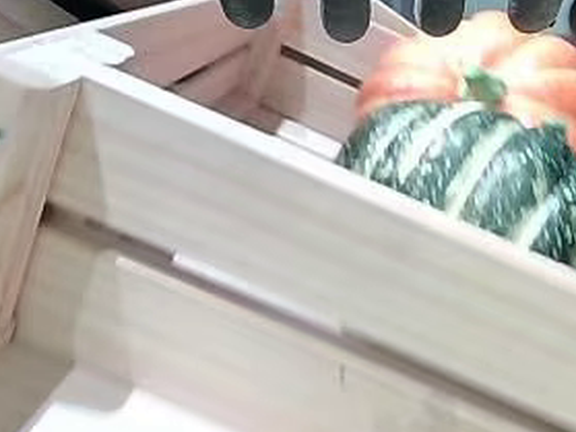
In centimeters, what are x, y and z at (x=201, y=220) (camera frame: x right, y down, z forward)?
(-3.9, 0.2, 31.1)

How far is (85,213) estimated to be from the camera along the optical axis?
312 mm

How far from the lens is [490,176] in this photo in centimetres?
31.4

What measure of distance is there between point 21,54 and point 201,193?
0.296 ft

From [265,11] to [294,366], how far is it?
0.202m

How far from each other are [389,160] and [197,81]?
16.3 centimetres

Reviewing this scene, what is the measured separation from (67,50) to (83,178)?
5.6 centimetres

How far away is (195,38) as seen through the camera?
0.425 meters

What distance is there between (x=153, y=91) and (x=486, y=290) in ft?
0.570

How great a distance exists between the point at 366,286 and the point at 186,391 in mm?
102

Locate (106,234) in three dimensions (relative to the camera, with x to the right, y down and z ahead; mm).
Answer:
(-83, 8, 320)

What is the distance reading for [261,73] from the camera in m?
0.679

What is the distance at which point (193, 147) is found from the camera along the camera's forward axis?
29.7 centimetres

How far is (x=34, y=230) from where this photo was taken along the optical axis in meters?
0.302

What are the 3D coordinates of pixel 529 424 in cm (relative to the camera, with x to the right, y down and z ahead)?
(11.7, 10.2, 30.8)

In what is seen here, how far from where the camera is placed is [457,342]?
30.2 cm

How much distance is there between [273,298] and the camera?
0.317 meters

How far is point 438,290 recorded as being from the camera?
0.967ft
